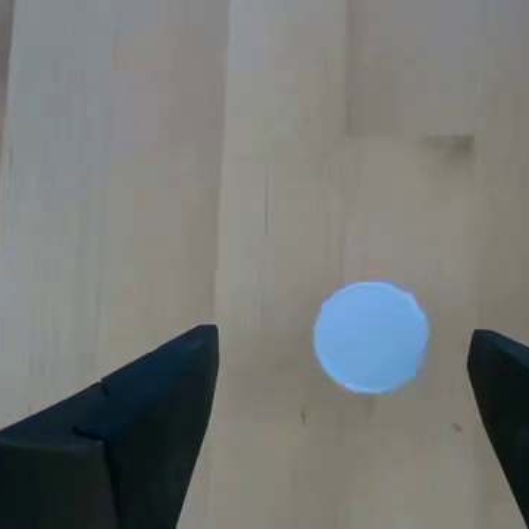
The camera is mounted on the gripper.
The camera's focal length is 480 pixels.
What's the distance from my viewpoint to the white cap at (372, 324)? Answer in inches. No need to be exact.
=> Around 4 inches.
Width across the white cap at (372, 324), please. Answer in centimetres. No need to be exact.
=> Probably around 3 centimetres.
